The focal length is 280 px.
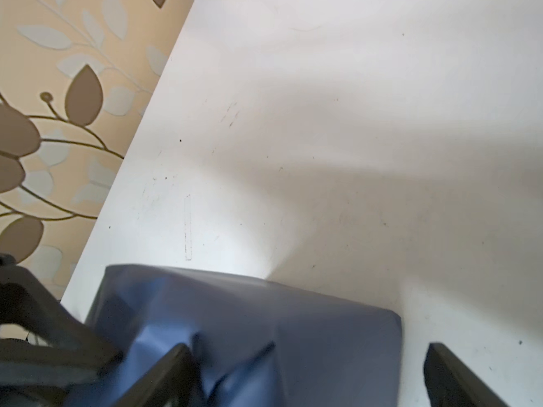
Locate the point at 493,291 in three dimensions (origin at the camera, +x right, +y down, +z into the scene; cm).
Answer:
(13.1, 4.9, 14.6)

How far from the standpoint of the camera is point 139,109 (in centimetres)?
67.7

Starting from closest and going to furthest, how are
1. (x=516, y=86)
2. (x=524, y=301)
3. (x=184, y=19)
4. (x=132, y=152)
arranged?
1. (x=524, y=301)
2. (x=516, y=86)
3. (x=132, y=152)
4. (x=184, y=19)

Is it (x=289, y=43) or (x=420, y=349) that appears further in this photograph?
(x=289, y=43)

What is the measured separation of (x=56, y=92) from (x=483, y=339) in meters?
0.74

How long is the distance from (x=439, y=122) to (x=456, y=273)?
0.10 m

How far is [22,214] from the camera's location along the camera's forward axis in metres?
0.60

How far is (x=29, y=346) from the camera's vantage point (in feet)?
0.39

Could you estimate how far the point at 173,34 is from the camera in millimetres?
680

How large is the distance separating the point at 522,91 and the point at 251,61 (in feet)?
1.08

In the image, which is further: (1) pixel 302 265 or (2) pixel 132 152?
(2) pixel 132 152

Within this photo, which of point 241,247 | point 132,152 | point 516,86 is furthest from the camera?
point 132,152

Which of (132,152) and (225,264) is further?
(132,152)

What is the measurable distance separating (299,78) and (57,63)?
509mm

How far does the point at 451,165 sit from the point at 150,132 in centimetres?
53.0

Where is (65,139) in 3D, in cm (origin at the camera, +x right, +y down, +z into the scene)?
(-40.1, -12.0, 61.1)

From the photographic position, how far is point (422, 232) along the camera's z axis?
0.596ft

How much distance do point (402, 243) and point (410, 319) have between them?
4.8 centimetres

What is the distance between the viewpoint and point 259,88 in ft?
1.20

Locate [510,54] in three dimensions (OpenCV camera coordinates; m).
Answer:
(0.169, -0.100, 0.172)

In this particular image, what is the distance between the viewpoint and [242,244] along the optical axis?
0.30m

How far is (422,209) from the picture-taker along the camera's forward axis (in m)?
0.19

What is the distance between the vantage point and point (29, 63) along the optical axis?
553 millimetres
